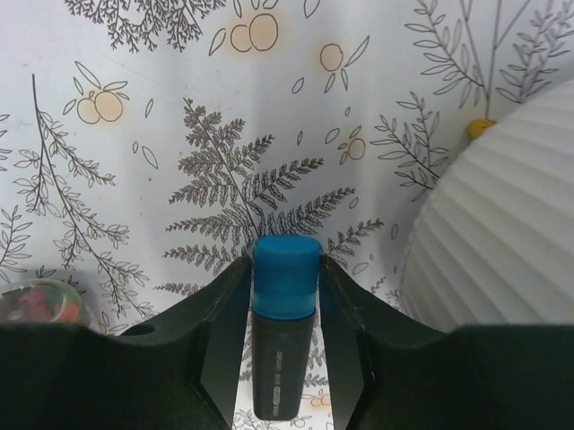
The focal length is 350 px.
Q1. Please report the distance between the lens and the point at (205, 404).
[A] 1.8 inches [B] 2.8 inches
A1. [B] 2.8 inches

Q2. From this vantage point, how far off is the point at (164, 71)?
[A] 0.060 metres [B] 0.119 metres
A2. [B] 0.119 metres

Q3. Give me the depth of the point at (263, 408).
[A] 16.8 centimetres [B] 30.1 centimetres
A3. [A] 16.8 centimetres

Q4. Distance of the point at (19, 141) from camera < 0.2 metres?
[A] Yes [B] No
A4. [A] Yes

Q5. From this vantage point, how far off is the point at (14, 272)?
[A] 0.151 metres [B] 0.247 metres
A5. [A] 0.151 metres

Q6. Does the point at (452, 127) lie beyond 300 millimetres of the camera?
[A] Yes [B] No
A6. [B] No

